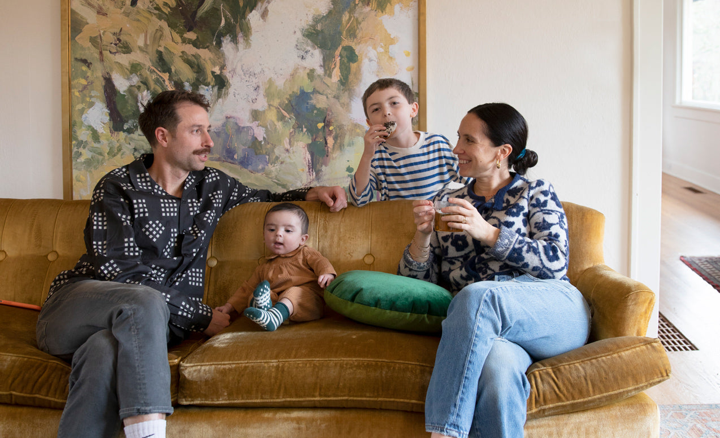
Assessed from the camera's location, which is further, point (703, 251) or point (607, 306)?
point (703, 251)

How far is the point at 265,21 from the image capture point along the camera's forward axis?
273cm

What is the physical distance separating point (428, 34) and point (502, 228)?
4.50ft

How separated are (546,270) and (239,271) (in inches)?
48.7

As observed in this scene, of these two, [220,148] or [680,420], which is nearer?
[680,420]

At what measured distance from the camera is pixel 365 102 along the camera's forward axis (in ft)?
7.93

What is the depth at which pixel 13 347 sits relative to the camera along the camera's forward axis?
5.82 ft

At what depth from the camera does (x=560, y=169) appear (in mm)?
2791

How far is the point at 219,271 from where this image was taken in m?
2.34

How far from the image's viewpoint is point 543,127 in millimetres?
2766

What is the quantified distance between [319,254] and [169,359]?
2.35 ft

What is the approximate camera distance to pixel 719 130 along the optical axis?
5.83m

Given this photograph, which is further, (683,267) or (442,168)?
(683,267)

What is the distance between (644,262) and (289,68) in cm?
202

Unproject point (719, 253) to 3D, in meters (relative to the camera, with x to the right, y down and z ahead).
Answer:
(2.77, 0.26, 4.31)

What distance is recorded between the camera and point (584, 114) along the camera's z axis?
108 inches

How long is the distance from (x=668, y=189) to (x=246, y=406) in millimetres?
6016

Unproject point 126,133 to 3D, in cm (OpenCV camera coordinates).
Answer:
(-117, -43, 282)

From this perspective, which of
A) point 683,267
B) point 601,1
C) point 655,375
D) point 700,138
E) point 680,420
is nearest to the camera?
point 655,375

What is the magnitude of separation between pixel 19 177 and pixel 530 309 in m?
2.66

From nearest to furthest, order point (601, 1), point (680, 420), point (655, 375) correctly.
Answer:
1. point (655, 375)
2. point (680, 420)
3. point (601, 1)

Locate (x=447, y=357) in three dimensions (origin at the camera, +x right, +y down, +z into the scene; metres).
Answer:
(0.23, 0.36, 1.47)

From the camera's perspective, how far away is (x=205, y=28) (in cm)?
274
